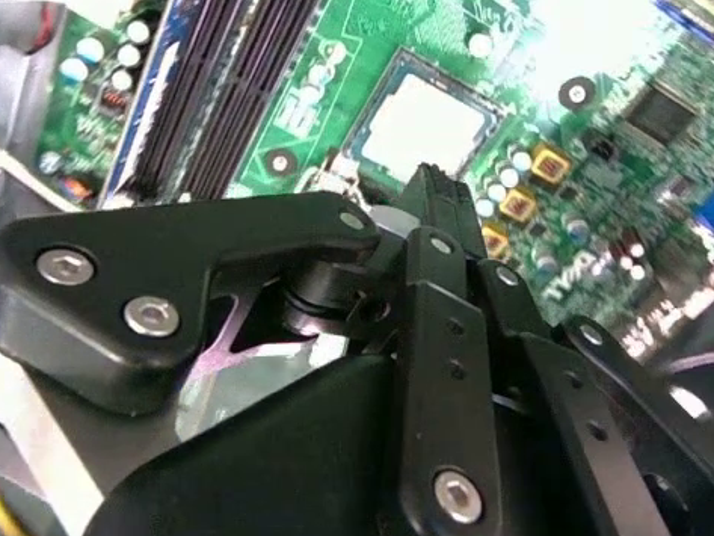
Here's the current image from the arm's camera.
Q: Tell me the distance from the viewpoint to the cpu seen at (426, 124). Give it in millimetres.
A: 198 mm
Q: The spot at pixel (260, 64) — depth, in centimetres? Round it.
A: 19 cm
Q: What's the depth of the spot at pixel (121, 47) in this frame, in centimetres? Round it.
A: 19 cm
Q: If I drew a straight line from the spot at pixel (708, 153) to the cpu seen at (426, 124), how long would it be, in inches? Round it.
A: 4 in
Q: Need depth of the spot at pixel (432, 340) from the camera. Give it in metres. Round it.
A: 0.09 m
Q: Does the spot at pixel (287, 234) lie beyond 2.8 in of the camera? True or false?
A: true
